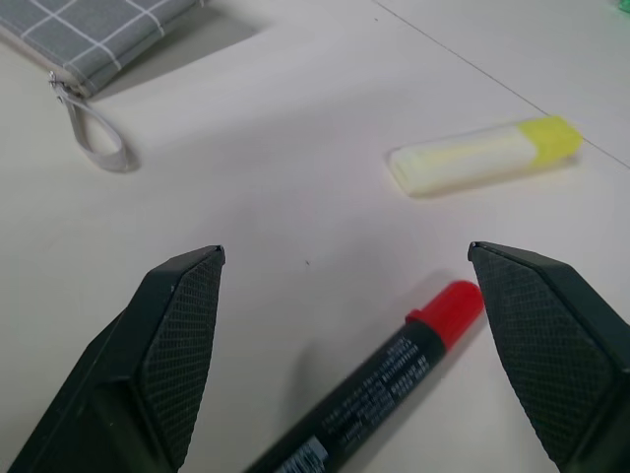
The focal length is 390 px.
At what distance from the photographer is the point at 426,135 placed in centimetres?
22.9

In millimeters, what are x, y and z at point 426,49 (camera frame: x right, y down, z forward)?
(93, -149, 308)

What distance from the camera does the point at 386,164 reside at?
21.1 cm

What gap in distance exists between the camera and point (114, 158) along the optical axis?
0.18 metres

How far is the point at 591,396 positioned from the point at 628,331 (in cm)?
1.2

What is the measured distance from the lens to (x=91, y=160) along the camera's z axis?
0.574 feet

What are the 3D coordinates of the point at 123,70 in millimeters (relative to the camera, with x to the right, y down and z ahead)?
(-105, -93, 216)

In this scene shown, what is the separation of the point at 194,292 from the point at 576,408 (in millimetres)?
71

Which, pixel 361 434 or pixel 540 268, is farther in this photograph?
pixel 361 434

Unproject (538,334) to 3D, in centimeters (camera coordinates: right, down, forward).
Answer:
(4.3, 1.9, 7.3)

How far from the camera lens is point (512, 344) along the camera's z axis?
8.3cm

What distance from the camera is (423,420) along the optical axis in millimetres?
138

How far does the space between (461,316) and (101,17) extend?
23.7 centimetres

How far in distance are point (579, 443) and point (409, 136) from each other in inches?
7.41

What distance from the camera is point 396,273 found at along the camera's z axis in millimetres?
172

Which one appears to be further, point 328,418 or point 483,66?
point 483,66

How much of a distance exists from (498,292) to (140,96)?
0.20 meters

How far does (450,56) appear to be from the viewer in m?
0.31

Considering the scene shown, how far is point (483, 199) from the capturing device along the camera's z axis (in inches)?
8.05

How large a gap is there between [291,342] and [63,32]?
7.73 inches

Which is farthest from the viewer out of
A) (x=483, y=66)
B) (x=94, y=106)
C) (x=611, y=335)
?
(x=483, y=66)

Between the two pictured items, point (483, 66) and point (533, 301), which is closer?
point (533, 301)

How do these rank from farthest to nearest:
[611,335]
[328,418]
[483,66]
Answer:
[483,66], [328,418], [611,335]
